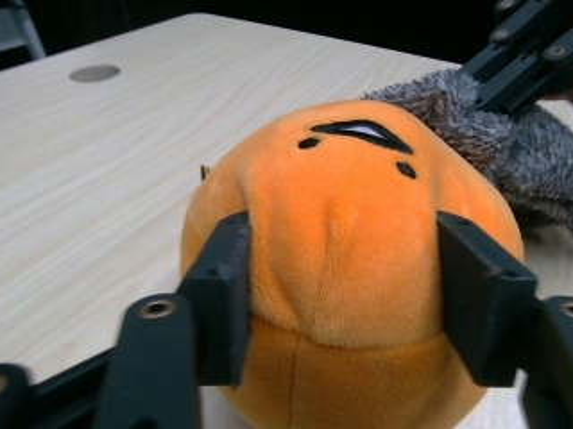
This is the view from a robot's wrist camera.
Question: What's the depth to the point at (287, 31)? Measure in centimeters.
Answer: Maybe 53.3 cm.

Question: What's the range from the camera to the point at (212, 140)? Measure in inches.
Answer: 12.4 in.

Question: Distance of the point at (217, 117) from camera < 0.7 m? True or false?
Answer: True

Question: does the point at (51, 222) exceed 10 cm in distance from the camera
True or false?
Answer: True

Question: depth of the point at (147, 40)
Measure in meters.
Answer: The point at (147, 40) sits about 0.504 m away.

